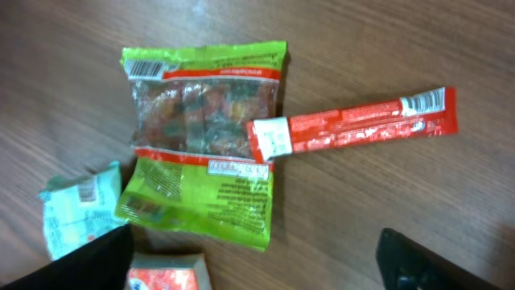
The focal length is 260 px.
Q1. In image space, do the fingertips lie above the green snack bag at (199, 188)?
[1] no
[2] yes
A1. 1

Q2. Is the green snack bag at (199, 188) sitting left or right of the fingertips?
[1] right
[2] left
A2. 2

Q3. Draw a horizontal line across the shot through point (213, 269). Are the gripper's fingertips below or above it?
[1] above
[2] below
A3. 1

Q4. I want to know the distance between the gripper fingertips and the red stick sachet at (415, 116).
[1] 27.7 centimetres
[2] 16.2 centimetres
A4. 2

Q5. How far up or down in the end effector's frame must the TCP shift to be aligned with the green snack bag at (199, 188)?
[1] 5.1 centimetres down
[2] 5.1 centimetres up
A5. 1

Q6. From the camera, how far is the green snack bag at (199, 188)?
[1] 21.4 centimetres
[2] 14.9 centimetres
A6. 1

